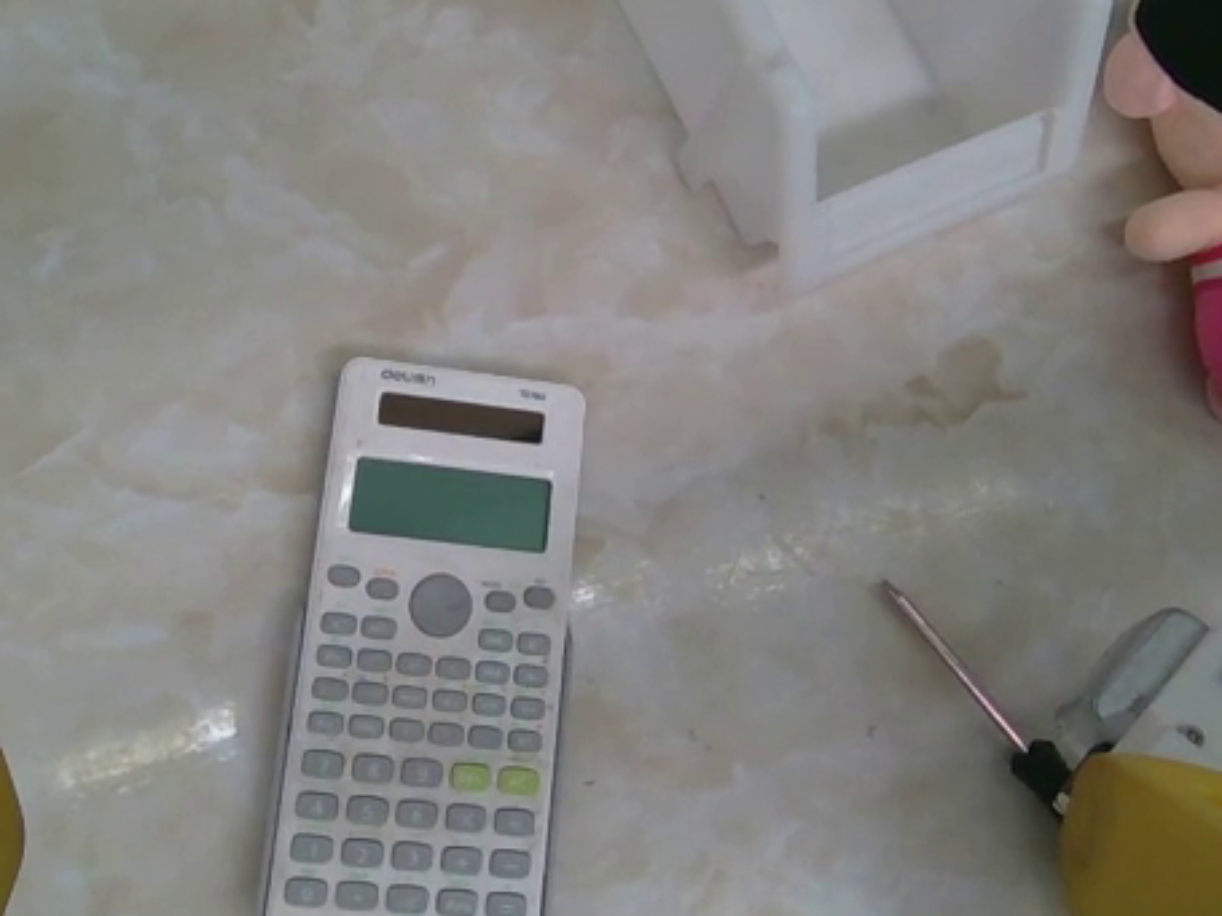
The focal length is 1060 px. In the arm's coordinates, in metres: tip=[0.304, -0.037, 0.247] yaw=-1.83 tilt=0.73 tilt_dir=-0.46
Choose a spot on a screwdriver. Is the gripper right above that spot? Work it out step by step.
Screwdriver: pixel (1038, 764)
Where the gripper would land: (404, 727)
Offset right in the picture: about 0.202 m
Offset up in the picture: about -0.010 m
Picture right, in the arm's axes = (cos(yaw), sin(yaw)) = (cos(-1.83), sin(-1.83)) = (-0.256, -0.967)
Picture up, in the arm's axes = (-sin(yaw), cos(yaw)) = (0.967, -0.256)
Move = offset right * picture right + offset up * picture up = 0.202 * (-0.256, -0.967) + (-0.010) * (0.967, -0.256) = (-0.061, -0.193) m
Goal = tip + move = (0.304, -0.037) + (-0.061, -0.193) = (0.243, -0.230) m
Distance to move = sqrt((-0.061)^2 + (-0.193)^2) = 0.202 m
Lined up (within 0.02 m)? 0.202 >= 0.02, so no
